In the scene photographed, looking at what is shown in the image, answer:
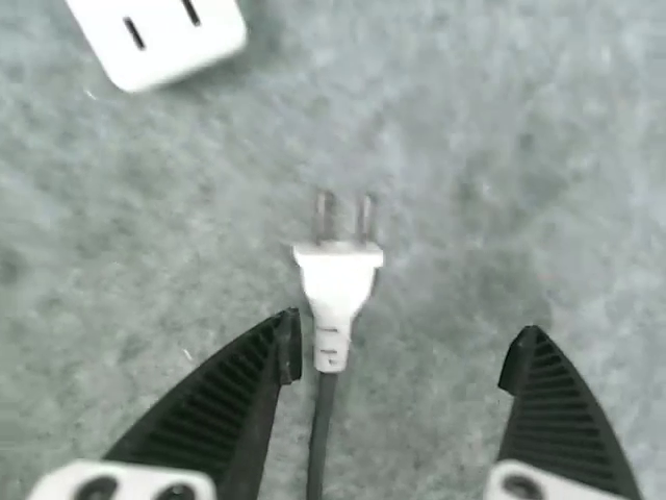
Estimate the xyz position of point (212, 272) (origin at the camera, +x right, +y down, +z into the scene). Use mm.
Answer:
(-33, 8, 136)

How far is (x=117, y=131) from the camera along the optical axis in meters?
0.120

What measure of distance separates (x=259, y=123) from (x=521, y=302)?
0.104 metres

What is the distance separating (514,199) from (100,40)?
0.392 feet

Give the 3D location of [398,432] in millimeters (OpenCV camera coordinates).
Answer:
(24, 66, 166)

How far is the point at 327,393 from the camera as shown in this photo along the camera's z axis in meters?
0.153

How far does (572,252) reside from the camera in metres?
0.157

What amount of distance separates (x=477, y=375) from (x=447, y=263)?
0.045 meters

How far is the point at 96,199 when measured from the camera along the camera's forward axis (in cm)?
12.4

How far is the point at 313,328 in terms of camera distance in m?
0.147

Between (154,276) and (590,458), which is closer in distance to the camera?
(590,458)

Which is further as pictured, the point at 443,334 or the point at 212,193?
the point at 443,334

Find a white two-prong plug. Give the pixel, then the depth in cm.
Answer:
(337, 273), 13.4 cm

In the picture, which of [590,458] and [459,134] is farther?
[459,134]

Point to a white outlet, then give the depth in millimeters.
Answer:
[156,36], 99 millimeters

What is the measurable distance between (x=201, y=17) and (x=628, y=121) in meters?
0.128

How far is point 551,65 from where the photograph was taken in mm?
137

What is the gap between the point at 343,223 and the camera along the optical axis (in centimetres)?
14.0

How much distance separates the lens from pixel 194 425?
8.8 centimetres
